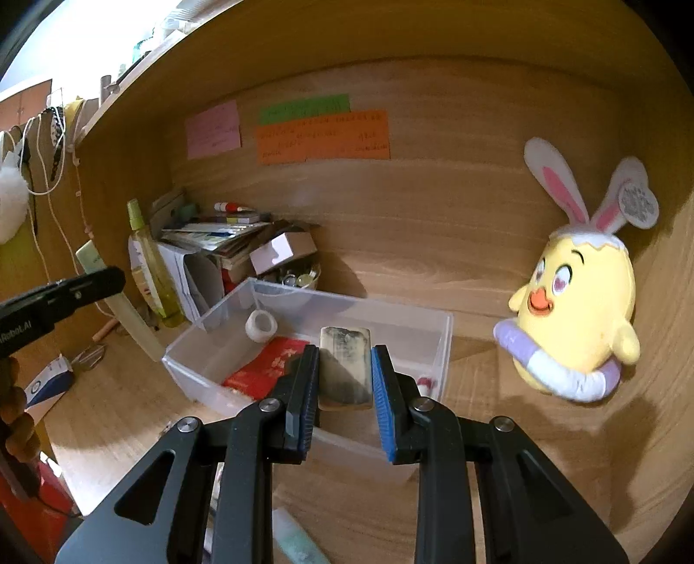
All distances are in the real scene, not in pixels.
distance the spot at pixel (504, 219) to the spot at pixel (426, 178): 11.2cm
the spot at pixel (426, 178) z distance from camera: 30.0cm
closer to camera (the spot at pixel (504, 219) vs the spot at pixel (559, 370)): The spot at pixel (559, 370)
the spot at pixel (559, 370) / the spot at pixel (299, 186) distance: 39.0cm
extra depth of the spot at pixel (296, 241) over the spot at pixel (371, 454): 21.8cm
